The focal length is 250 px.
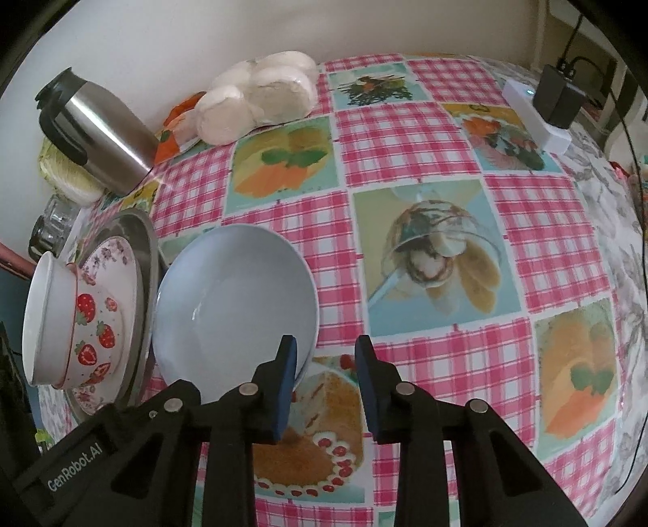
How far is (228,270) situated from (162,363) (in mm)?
78

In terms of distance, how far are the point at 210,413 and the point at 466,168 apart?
24.1 centimetres

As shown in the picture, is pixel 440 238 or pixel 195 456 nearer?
pixel 195 456

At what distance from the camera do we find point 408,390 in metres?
0.076

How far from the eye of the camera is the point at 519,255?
0.145 m

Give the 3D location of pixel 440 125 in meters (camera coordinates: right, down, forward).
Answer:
(0.119, -0.155, 0.196)

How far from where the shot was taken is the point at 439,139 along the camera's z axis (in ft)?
0.625

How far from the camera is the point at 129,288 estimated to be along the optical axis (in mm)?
186

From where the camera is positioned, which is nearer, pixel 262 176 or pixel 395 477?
pixel 395 477

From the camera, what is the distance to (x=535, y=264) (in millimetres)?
139

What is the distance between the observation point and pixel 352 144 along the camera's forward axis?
0.210 meters

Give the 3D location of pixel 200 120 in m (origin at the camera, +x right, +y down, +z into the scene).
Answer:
(-0.138, -0.179, 0.214)

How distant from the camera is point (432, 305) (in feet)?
0.501

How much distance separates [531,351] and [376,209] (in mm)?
160

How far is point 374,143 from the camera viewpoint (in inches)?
8.06

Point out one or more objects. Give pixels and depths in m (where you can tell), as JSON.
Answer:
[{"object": "black adapter", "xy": [559, 99]}, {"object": "glass jar", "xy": [53, 227]}, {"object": "steel plate", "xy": [148, 260], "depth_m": 0.156}, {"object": "steel thermos", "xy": [101, 134]}, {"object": "white bowl", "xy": [41, 316]}, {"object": "pale blue bowl", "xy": [235, 292], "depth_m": 0.163}]

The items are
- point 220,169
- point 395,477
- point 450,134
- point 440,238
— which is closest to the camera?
point 395,477

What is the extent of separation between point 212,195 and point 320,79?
233mm
